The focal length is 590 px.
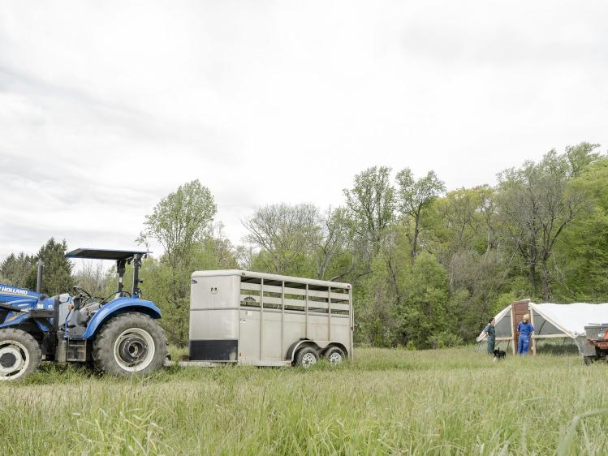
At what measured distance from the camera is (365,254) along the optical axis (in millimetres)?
43037

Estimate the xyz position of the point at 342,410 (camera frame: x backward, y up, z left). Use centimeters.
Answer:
(-458, -142, -30)

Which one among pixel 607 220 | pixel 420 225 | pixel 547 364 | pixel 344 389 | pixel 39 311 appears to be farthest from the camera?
pixel 420 225

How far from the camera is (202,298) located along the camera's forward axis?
1337 cm

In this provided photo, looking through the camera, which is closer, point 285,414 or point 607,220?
point 285,414

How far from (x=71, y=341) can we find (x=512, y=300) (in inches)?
1225

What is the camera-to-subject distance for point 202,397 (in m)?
5.31

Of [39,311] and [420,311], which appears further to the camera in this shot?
[420,311]

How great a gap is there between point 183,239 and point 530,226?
22166mm

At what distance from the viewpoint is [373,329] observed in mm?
38255

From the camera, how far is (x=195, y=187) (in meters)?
33.2

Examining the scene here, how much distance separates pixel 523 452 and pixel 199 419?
2.33 meters

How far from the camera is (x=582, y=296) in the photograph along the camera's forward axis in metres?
37.4

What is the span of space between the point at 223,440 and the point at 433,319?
36.3m

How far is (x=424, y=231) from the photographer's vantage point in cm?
4356

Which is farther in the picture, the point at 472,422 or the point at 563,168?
the point at 563,168

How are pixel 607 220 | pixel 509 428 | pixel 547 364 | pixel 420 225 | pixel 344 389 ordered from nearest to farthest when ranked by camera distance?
pixel 509 428, pixel 344 389, pixel 547 364, pixel 607 220, pixel 420 225

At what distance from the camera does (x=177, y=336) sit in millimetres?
27386

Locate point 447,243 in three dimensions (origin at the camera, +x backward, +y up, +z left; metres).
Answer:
(-43.29, -1.17, -10.54)

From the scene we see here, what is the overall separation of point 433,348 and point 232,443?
3527 cm

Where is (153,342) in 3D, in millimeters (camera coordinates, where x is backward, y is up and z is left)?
(-11575, -2287, 2990)

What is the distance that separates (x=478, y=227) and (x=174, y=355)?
3314cm

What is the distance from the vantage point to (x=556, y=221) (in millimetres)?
37868
